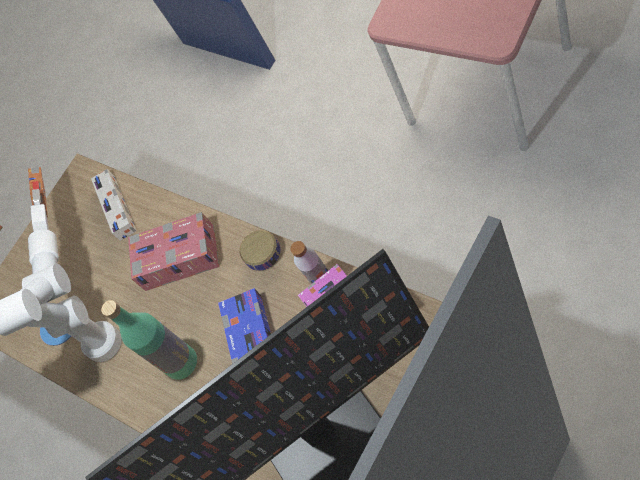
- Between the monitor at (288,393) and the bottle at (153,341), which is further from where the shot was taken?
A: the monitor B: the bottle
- B
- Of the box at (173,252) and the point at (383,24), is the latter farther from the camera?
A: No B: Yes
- B
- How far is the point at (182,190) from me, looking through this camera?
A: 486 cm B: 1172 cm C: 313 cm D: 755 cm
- C
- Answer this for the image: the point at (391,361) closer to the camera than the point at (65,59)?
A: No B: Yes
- B
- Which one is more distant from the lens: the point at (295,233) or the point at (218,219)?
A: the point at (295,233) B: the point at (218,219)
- A
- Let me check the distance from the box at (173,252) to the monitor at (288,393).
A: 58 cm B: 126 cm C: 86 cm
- A
